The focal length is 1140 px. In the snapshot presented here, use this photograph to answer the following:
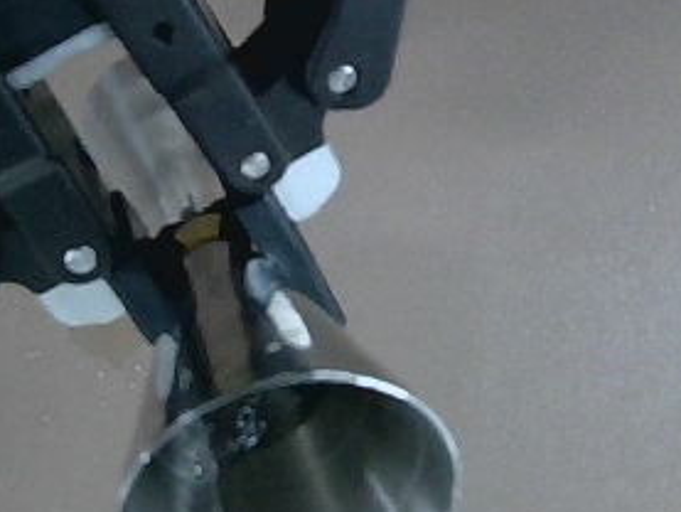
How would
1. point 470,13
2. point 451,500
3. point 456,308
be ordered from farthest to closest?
1. point 456,308
2. point 470,13
3. point 451,500

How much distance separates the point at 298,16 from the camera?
0.576 feet

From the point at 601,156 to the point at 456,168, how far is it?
47 millimetres

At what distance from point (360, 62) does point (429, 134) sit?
0.594ft

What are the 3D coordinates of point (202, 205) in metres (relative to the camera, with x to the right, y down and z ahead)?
(-0.025, -0.009, 0.202)

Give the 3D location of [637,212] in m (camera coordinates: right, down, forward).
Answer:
(0.094, -0.014, 0.372)

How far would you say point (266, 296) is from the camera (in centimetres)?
17.1

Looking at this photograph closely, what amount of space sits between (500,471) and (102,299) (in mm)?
228

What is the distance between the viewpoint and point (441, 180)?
1.168 ft

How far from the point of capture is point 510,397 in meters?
0.38

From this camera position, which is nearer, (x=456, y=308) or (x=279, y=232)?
(x=279, y=232)

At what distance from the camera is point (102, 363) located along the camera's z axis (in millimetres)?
347

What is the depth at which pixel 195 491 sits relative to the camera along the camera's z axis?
166 millimetres

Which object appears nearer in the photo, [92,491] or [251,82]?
[251,82]

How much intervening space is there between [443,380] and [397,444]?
0.694 feet

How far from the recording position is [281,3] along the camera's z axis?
0.596ft

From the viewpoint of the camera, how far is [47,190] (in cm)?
16.7

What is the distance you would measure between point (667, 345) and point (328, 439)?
0.784 feet

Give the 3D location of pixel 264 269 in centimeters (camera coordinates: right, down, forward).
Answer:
(-1.2, 0.2, 18.0)

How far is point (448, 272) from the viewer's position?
0.36 metres

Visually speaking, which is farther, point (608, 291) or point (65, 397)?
point (608, 291)

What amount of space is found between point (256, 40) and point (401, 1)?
0.088 ft

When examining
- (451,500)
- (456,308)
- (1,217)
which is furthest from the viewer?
(456,308)
